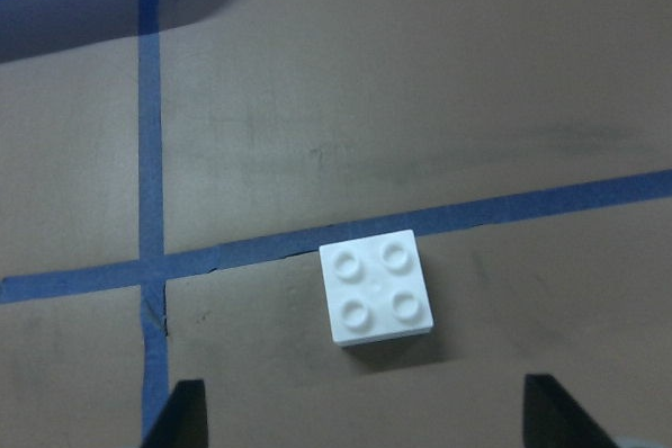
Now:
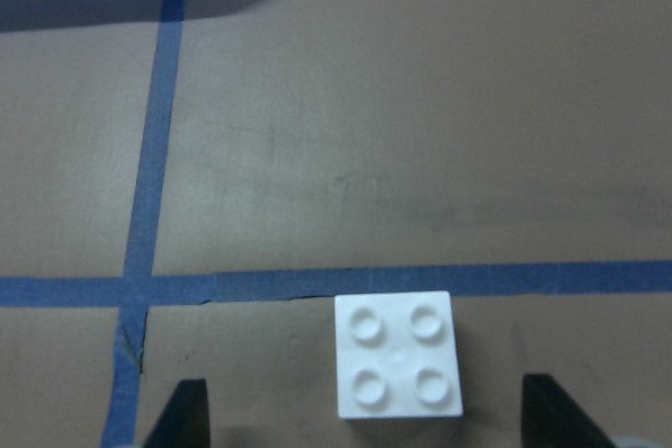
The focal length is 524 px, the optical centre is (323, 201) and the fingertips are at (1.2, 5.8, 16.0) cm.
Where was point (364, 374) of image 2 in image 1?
[350, 305]
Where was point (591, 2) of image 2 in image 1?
out of view
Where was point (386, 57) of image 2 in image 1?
[341, 41]
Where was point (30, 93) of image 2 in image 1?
[34, 114]
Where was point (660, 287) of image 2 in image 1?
[593, 204]
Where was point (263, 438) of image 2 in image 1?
[276, 374]
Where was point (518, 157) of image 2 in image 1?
[465, 111]
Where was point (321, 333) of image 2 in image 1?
[313, 281]
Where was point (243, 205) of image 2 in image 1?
[234, 184]
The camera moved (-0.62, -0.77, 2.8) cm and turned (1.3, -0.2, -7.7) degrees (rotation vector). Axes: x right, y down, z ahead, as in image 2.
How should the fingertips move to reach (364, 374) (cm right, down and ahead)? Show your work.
Match in image 1: (350, 305)
Lens distortion: small
Corrected for the turn = (350, 305) rotated by (-1.3, 0.2, 7.7) degrees = (337, 320)
Disparity in y = 320 - 374 = -54 px
Pixels from centre = 320 - 201 = 119 px
Depth = (focal length * move down - pixels from centre * move ahead) / disparity = (524 * (-0.77) - 119 * 2.8) / (-54) = (-403.48 - 333.2) / (-54) = -736.68 / (-54) = 13.6 cm
Right of the camera = (x - centre x) * depth / focal length = (364 - 323) * 13.6 / 524 = 1.1 cm
Down from the camera = (y - centre y) * depth / focal length = (374 - 201) * 13.6 / 524 = 4.5 cm
Offset = (right, down, depth) - fingertips = (1.1, 4.5, 13.6) - (1.2, 5.8, 16.0) = (-0.1, -1.3, -2.4) cm
If I closed now, would that point be between the fingertips? maybe
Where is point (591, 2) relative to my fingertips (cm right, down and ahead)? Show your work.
Match in image 1: out of view, so can't triangulate
Depth by eye: about 19.7 cm
Right of the camera = (x - centre x) * depth / focal length = (591 - 323) * 19.7 / 524 = 10.1 cm
Down from the camera = (y - centre y) * depth / focal length = (2 - 201) * 19.7 / 524 = -7.5 cm
Offset = (right, down, depth) - fingertips = (10.1, -7.5, 19.7) - (1.2, 5.8, 16.0) = (8.9, -13.3, 3.7) cm
If I closed now, would that point be between the fingertips? no
